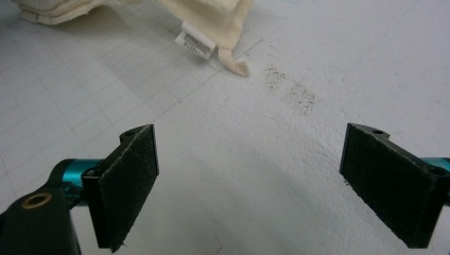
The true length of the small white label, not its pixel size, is 2.8 centimeters.
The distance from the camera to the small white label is 18.1 centimeters.
